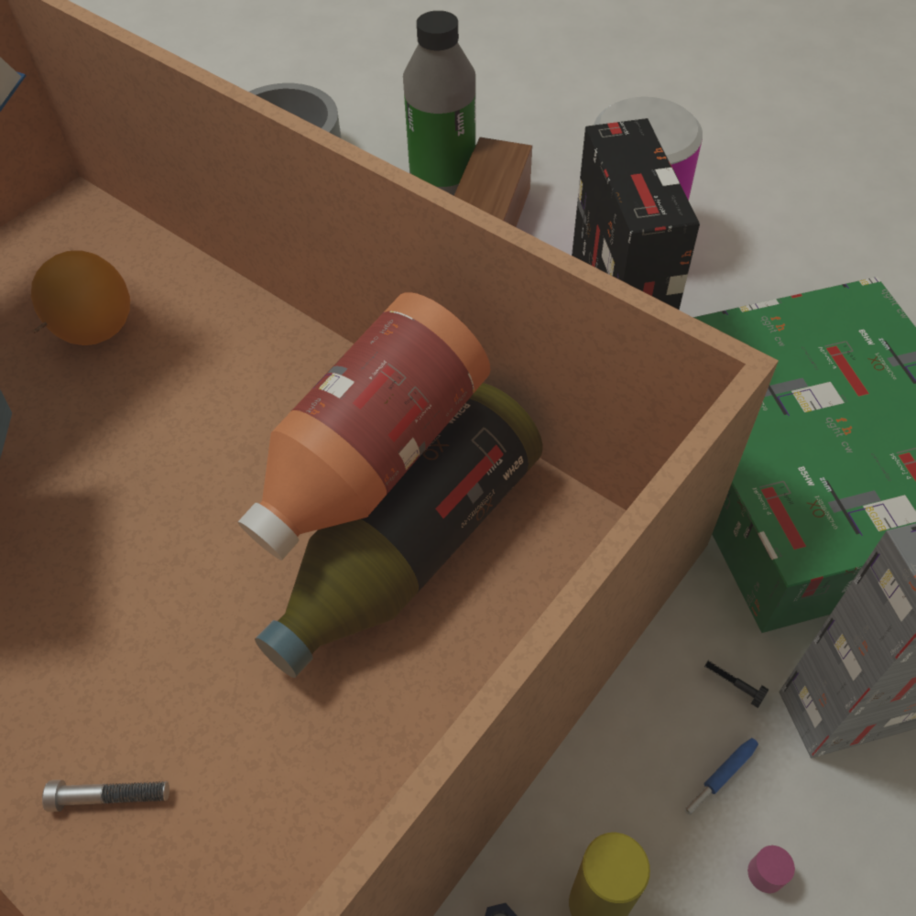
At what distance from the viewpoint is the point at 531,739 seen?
43.6 cm

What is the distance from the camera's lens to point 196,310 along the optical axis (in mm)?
706

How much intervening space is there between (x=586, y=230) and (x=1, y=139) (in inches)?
18.11

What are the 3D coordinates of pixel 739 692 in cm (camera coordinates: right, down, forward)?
(15.6, 13.0, 53.1)

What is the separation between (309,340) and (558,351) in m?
0.22

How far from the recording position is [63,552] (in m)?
0.59

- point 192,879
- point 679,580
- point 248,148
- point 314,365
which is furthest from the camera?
point 314,365

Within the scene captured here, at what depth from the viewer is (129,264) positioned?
735 millimetres

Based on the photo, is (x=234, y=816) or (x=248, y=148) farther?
(x=248, y=148)

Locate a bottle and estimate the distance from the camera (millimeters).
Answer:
[440,103], 702 millimeters

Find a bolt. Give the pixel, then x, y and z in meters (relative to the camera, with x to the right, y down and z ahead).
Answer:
(101, 793), at (-0.182, 0.172, 0.490)

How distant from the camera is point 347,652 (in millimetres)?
546

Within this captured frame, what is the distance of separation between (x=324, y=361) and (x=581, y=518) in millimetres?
216

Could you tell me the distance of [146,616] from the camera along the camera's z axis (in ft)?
1.84

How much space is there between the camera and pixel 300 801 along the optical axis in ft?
1.63

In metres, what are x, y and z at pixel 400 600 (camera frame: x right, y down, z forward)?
(-0.031, 0.078, 0.523)

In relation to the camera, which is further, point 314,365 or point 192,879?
point 314,365

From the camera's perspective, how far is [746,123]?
829 millimetres

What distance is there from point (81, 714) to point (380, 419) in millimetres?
236
